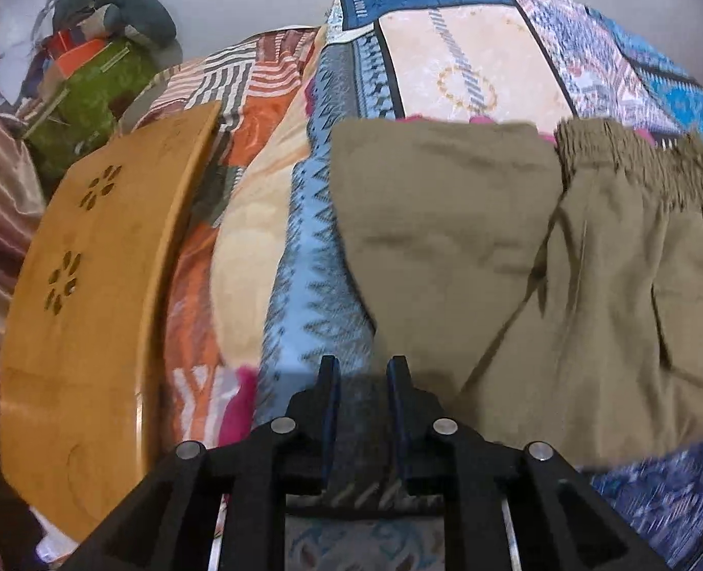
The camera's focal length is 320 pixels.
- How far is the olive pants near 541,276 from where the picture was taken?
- 11.9 centimetres
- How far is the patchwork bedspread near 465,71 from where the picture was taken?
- 21.2 centimetres
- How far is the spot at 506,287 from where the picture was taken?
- 11.9 centimetres
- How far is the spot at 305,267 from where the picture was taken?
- 17.1 centimetres
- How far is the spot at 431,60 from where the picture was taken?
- 21.8 centimetres
